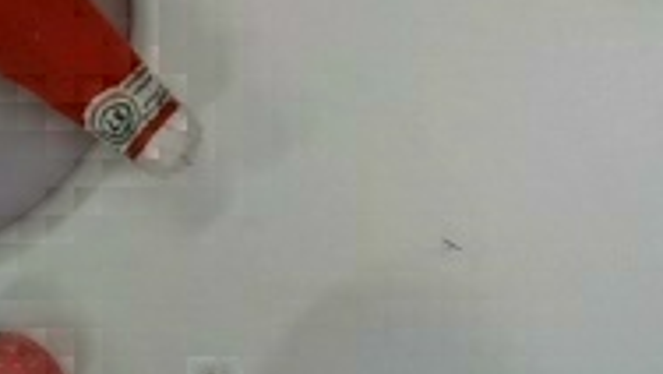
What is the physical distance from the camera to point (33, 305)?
493mm

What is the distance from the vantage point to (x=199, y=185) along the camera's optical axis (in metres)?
0.501

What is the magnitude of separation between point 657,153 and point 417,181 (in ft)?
0.359

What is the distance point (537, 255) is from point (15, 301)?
0.786 ft

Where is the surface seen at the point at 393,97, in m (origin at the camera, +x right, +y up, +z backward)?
(0.028, 0.042, -0.508)

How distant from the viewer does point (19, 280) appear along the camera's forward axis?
19.42 inches

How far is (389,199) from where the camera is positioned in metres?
0.503

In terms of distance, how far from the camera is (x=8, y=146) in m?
0.483

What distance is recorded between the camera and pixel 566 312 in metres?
0.495

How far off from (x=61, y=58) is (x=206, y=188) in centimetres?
9.5

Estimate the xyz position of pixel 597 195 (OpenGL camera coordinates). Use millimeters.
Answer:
(121, -4, -503)

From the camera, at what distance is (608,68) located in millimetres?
511

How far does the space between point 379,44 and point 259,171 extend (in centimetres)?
8.1

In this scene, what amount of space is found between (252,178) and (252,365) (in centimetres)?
8.6

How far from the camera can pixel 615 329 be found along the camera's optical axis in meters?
0.494

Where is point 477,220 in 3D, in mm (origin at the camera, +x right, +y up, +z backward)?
(67, -15, -502)

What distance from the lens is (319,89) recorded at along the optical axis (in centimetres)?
50.7

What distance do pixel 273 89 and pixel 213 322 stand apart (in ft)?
0.365
